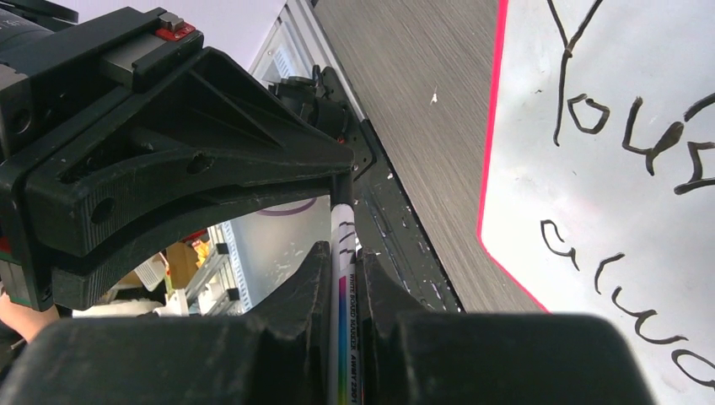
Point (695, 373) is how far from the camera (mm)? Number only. 213
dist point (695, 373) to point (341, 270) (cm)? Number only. 23.6
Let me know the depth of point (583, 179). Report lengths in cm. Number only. 20.8
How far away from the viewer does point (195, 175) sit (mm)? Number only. 120
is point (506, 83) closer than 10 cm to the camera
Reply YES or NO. NO
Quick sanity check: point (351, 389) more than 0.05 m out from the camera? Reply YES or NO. YES
